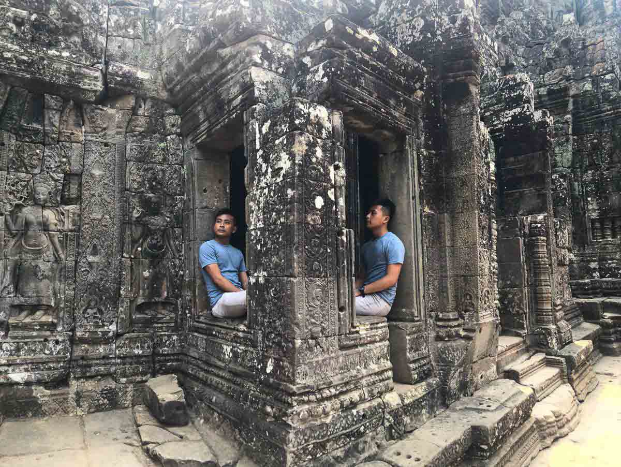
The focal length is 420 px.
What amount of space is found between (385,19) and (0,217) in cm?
459

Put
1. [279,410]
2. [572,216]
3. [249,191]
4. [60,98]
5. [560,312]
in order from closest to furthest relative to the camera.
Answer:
[279,410], [249,191], [60,98], [560,312], [572,216]

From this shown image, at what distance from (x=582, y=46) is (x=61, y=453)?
13.6 m

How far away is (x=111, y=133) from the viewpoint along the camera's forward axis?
14.7ft

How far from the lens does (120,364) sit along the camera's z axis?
4.21m

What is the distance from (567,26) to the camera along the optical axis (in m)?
11.7

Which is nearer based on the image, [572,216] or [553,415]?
[553,415]

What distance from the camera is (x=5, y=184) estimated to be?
13.0 feet

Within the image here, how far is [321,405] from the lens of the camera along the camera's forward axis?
2.89m

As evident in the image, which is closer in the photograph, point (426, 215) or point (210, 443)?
point (210, 443)

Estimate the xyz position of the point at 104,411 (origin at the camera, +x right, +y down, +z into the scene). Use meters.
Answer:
(-1.95, 1.68, 4.02)

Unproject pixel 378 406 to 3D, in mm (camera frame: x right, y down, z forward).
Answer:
(522, 1333, 3279)

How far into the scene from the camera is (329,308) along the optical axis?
3.09 metres

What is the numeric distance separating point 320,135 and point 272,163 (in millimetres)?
408

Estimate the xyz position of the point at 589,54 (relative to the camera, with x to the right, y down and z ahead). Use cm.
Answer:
(718, -462, 1094)

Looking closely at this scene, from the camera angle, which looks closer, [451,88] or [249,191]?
[249,191]

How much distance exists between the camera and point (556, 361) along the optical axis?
20.1ft

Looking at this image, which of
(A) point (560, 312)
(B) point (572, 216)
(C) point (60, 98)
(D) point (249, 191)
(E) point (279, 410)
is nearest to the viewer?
(E) point (279, 410)

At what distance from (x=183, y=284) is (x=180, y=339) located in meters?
0.57

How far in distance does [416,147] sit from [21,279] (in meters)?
4.06

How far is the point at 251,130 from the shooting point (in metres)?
3.53

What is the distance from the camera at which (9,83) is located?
396 centimetres

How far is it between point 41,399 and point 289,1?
4.29 metres
